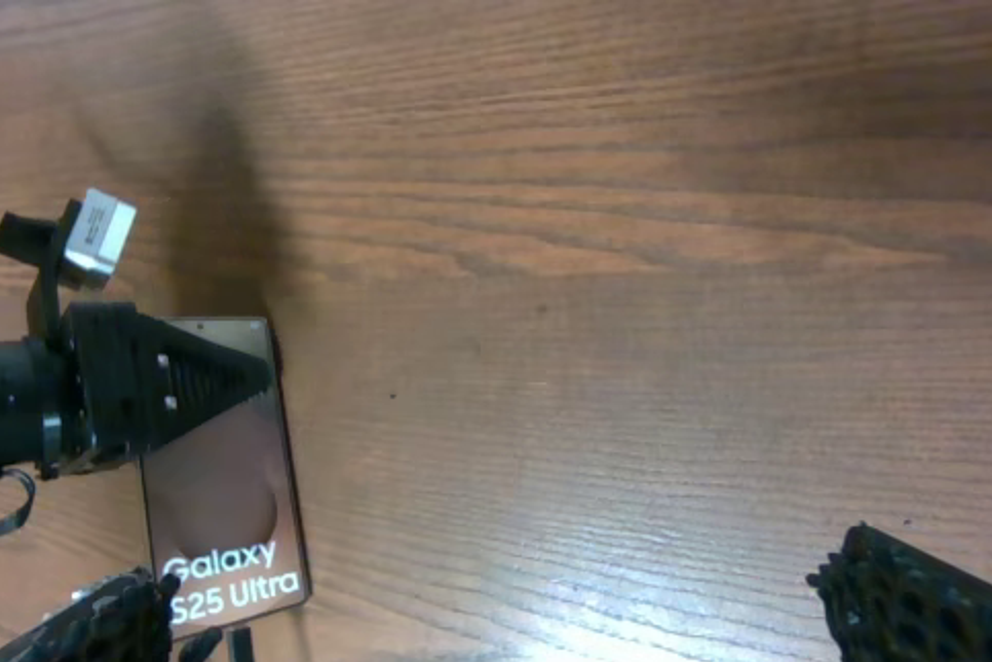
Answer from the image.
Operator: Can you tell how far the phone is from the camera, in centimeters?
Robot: around 35.7 cm
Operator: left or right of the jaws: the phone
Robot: left
